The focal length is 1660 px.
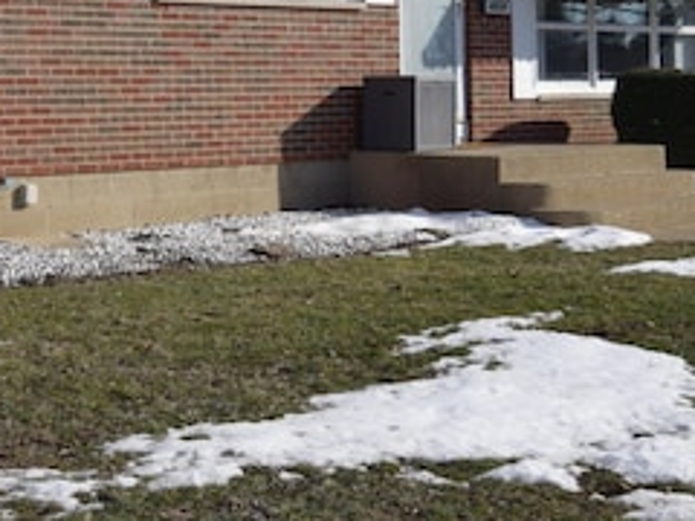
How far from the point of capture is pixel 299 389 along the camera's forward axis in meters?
7.36

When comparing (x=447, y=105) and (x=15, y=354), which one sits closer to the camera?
(x=15, y=354)

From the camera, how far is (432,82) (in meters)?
14.6

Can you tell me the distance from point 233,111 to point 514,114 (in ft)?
12.9

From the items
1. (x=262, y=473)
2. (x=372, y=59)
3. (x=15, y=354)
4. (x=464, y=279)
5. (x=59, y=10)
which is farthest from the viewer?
(x=372, y=59)

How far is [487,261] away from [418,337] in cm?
302

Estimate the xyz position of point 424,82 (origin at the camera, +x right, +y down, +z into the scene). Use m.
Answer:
(0.67, -1.56, 14.57)

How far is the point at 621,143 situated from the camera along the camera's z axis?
17.2m

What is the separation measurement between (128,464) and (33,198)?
272 inches

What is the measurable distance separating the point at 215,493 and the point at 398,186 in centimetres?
916

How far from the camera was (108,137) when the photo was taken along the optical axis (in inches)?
518

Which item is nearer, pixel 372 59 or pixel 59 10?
pixel 59 10

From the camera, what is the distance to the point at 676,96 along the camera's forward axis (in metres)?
16.4

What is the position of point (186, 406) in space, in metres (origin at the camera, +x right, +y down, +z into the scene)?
(-0.67, 0.60, 6.90)

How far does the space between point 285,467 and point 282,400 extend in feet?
3.90

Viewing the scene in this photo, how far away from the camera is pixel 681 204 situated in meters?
14.7

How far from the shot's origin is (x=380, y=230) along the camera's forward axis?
42.9ft

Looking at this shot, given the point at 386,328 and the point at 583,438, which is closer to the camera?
the point at 583,438

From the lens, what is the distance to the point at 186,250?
38.5ft

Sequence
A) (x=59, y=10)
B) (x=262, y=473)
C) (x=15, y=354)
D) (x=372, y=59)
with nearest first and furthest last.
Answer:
(x=262, y=473) → (x=15, y=354) → (x=59, y=10) → (x=372, y=59)

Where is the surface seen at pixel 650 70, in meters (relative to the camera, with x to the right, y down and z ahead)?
(3.03, -1.92, 16.95)

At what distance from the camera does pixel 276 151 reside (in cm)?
1445

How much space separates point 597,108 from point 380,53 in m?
3.47
